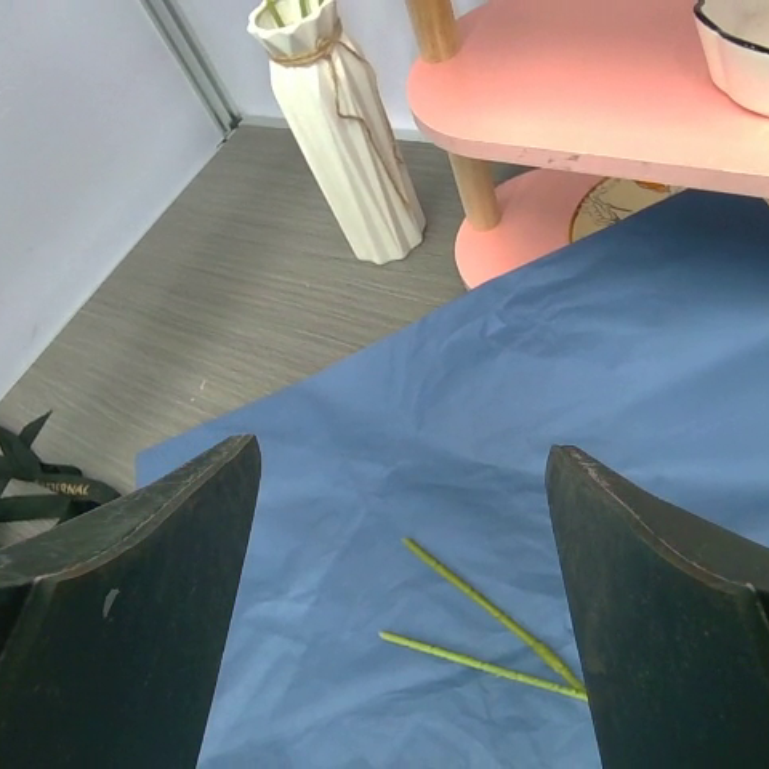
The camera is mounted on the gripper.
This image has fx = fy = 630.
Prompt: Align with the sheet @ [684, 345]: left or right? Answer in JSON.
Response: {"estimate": "right"}

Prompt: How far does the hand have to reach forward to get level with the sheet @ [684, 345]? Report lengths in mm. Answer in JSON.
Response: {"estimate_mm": 214}

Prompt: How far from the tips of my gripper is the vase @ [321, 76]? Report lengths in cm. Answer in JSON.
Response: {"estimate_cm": 41.0}

